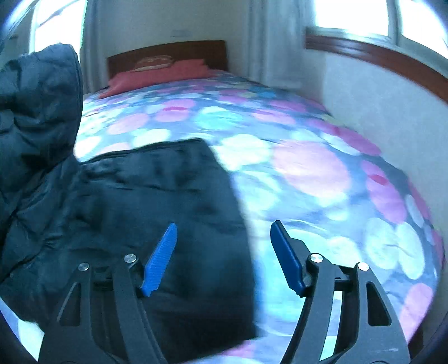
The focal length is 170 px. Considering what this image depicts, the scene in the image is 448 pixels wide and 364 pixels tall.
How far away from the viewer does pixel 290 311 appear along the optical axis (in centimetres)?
13.5

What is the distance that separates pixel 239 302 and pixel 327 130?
49.9cm

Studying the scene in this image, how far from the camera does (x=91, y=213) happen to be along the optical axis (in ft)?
0.62

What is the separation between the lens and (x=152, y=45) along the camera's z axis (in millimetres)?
1265

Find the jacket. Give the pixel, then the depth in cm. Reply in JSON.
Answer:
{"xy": [156, 212], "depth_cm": 20.9}

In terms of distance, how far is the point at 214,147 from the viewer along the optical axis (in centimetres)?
36.0

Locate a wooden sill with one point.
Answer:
(388, 57)

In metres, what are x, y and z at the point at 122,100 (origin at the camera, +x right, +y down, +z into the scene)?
(-0.595, -0.473, 0.795)

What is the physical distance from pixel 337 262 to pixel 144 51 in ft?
6.71

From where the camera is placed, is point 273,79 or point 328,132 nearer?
point 328,132

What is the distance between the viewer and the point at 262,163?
31.4 centimetres

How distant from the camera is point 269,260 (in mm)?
184

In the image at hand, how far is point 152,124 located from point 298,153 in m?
0.41

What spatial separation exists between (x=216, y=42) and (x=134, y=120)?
1.57 metres

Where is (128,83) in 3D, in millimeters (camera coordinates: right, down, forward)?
(-787, -810, 1088)

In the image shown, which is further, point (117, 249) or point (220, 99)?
point (220, 99)

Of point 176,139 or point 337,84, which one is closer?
point 176,139

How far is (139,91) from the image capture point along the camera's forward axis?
970 millimetres

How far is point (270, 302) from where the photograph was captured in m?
0.15
